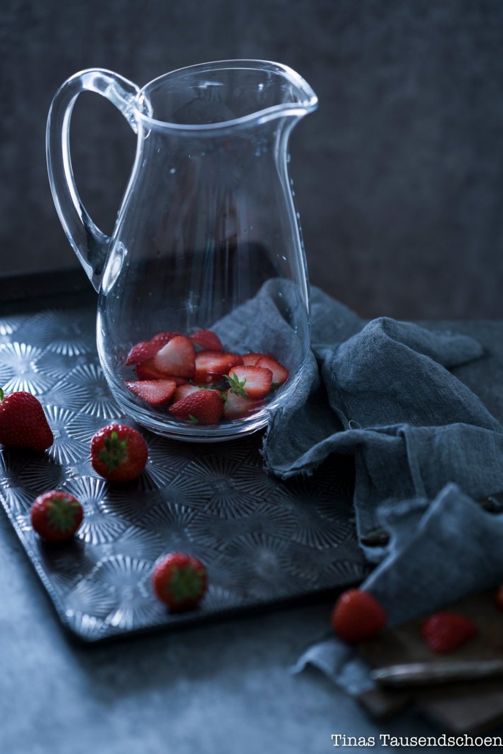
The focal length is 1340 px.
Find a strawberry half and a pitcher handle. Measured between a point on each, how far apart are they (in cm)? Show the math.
Strawberry half: pixel (448, 631), depth ≈ 69.5 cm
Pitcher handle: pixel (62, 162), depth ≈ 86.7 cm
Difference across the image ≈ 35.2 cm
Depth difference = 86.7 − 69.5 = 17.2 cm
Distance = √(difference across the image² + depth difference²) = √(35.2² + 17.2²) = 39.2 cm
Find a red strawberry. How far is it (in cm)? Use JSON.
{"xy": [118, 452], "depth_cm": 80.7}
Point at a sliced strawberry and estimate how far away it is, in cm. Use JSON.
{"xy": [199, 407], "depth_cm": 84.0}
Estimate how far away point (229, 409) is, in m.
0.849
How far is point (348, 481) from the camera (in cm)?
82.4
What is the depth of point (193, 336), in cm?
88.3
